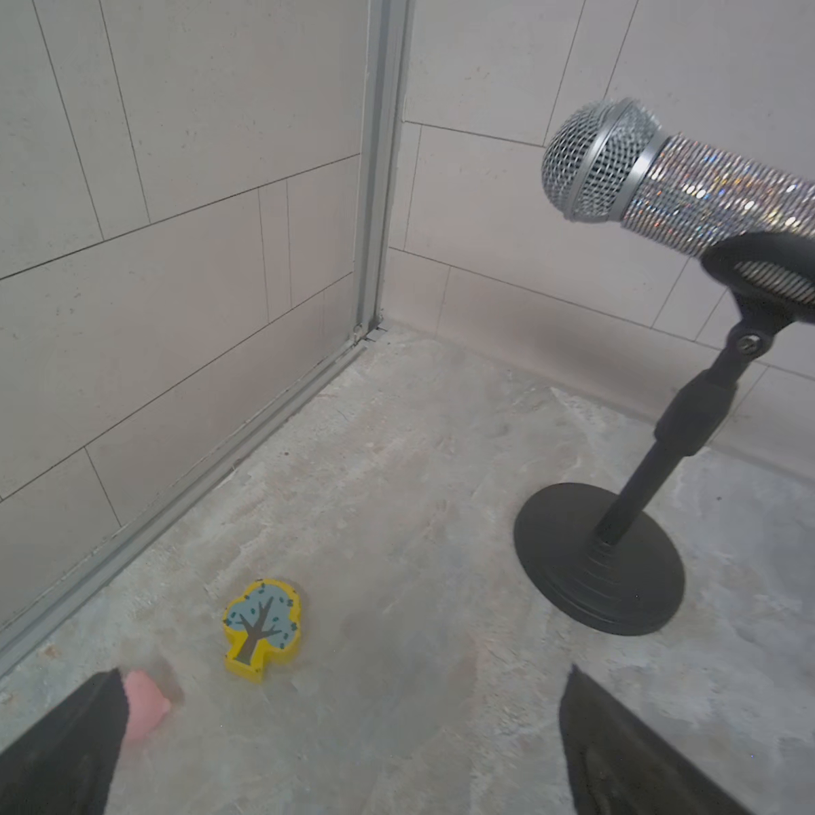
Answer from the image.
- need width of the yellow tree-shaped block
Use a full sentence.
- Edge to edge, the yellow tree-shaped block spans 4.6 cm.
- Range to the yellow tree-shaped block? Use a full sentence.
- The yellow tree-shaped block lies at roughly 27.1 cm from the camera.
